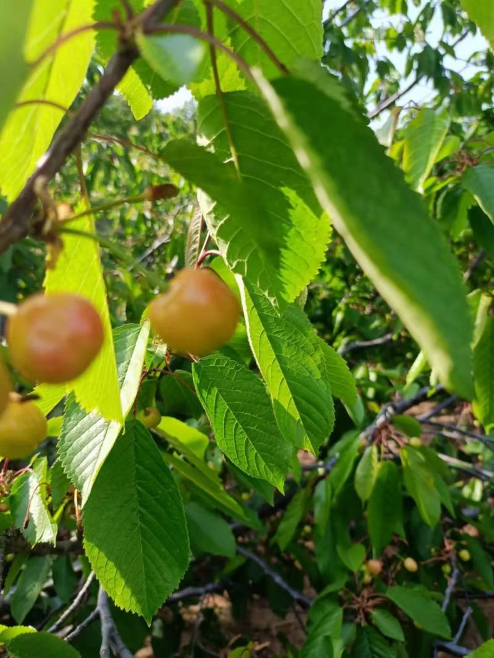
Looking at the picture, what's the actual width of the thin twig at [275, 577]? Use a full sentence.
The width across the thin twig at [275, 577] works out to 0.3in.
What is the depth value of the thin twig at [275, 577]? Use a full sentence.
The distance from the camera to the thin twig at [275, 577] is 29.8in.
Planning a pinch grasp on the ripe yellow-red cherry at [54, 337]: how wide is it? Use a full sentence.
A gripper closing on the ripe yellow-red cherry at [54, 337] needs an opening of about 0.8in.
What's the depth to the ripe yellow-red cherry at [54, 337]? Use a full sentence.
The z-distance from the camera to the ripe yellow-red cherry at [54, 337] is 7.8in.
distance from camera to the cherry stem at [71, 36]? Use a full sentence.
From the lens, the cherry stem at [71, 36] is about 8.8in away.
